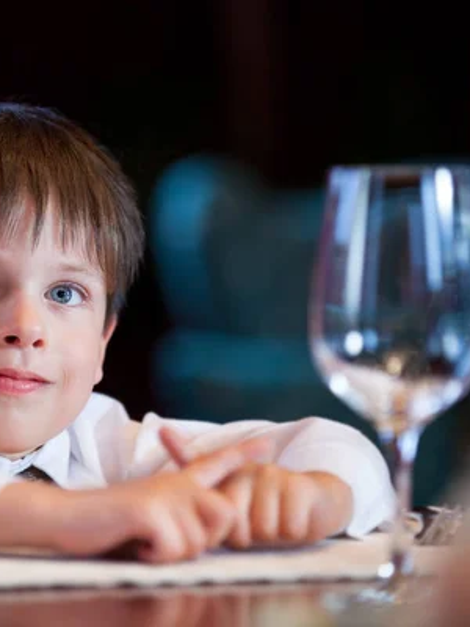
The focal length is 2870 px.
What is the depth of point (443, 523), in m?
1.57
